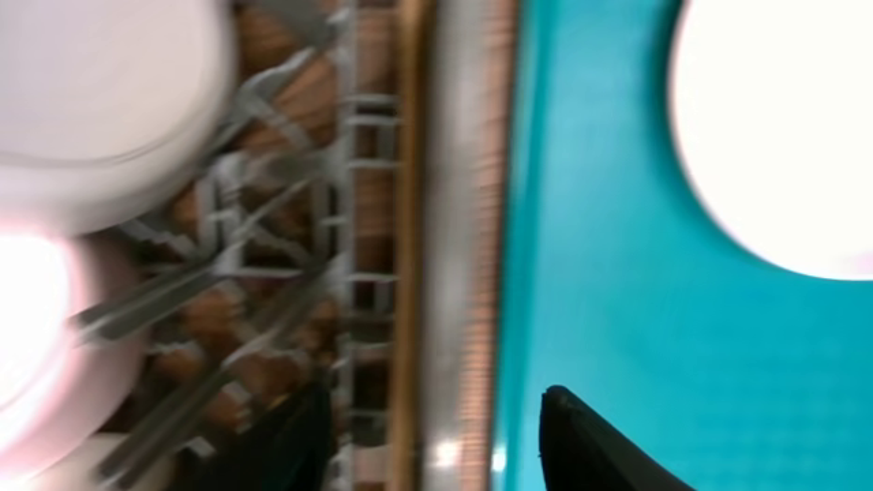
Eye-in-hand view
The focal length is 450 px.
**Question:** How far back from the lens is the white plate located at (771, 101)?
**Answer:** 0.203 m

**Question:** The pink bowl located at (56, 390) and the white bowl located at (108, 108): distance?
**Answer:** 0.094 m

